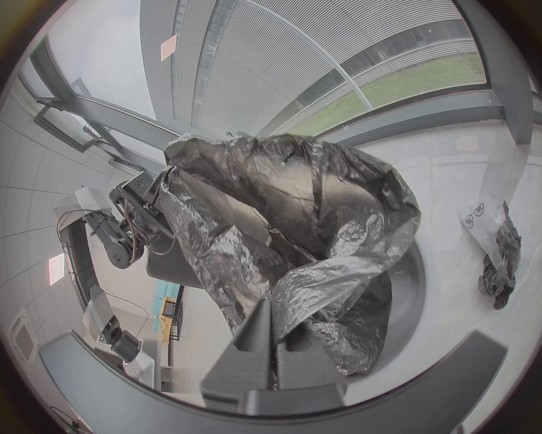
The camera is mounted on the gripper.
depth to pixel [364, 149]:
16.2 in.
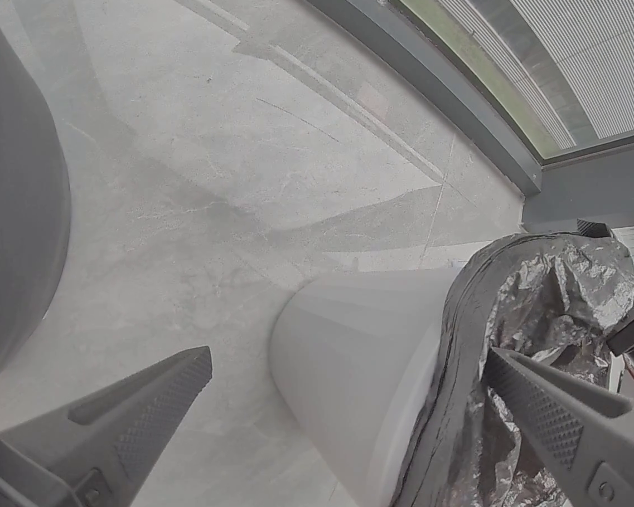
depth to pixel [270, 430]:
12.7 in.
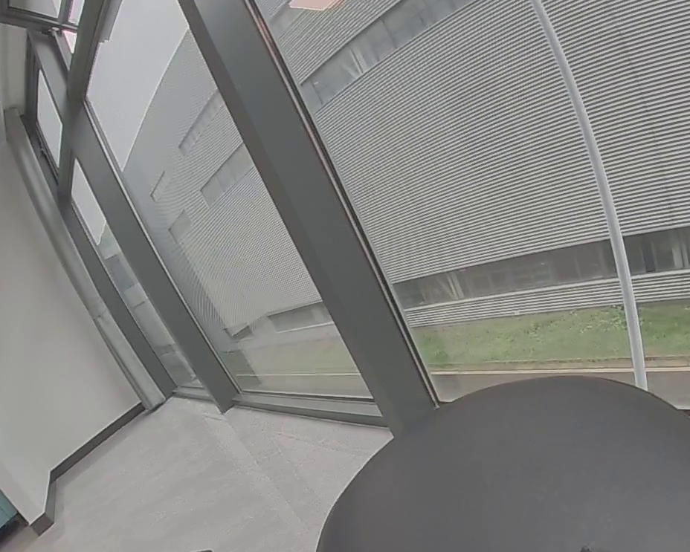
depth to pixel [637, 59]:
19.1 in.
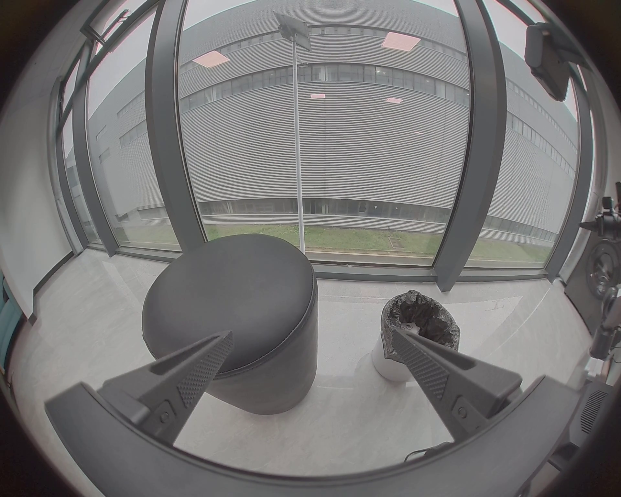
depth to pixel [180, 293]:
8.6 in.
